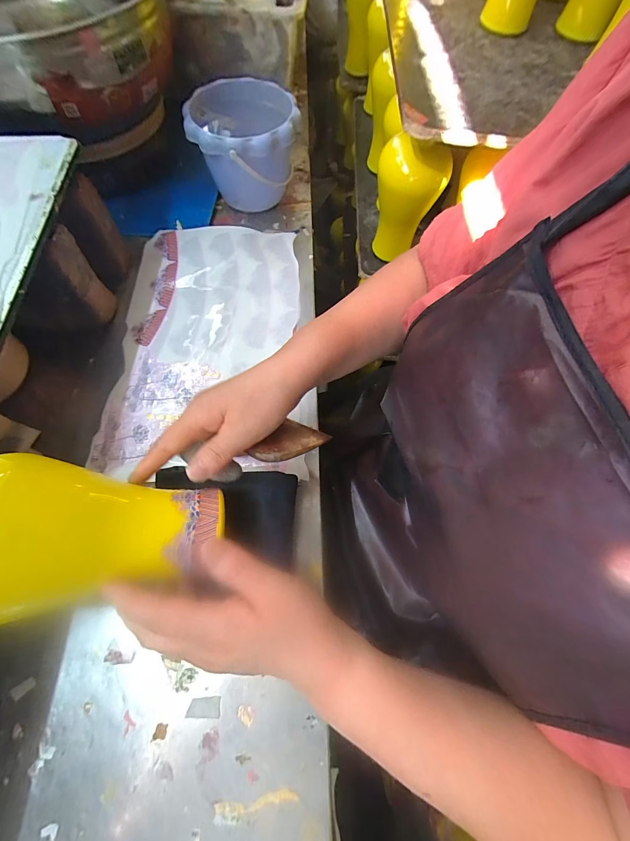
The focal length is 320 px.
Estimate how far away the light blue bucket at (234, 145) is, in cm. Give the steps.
Endpoints: (241, 77), (241, 212)
Real size: about 19.8 cm
Size in pixels = 212 - 77 = 135 px
Depth = focal length * real size / size in pixels = 320 * 19.8 / 135 = 46.9 cm
